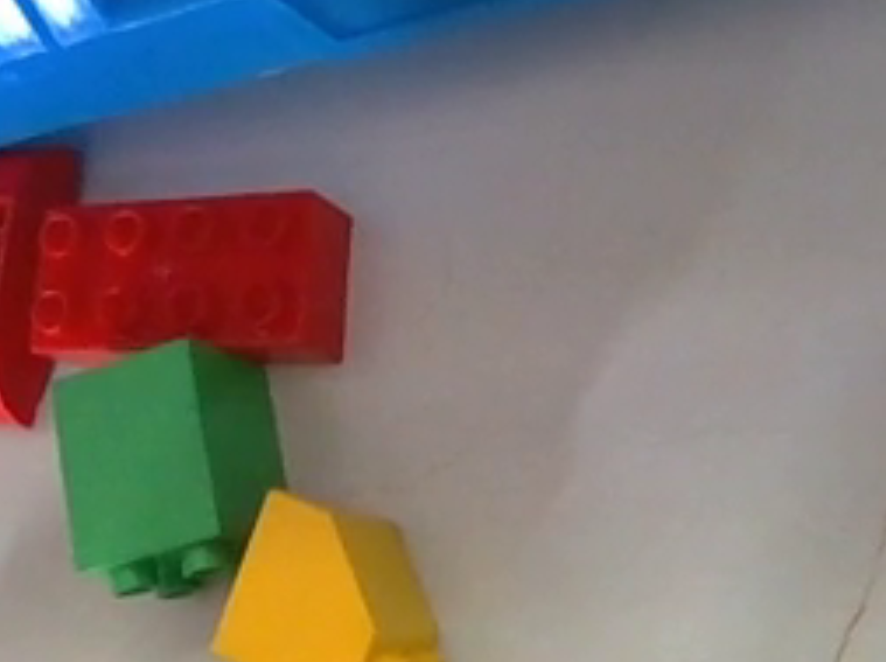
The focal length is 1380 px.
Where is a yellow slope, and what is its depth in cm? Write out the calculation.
Pixel: (323, 604)
Edge pixels: (240, 573), (440, 647)
Size in the image = sqrt((440 - 240)**2 + (647 - 573)**2) = 213 px
Actual size ~ 4.0 cm
Distance = focal length * actual size / size in the image = 1380 * 4.0 / 213 = 25.9 cm
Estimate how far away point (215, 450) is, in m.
0.26
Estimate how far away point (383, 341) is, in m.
0.28
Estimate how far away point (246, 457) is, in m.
0.26
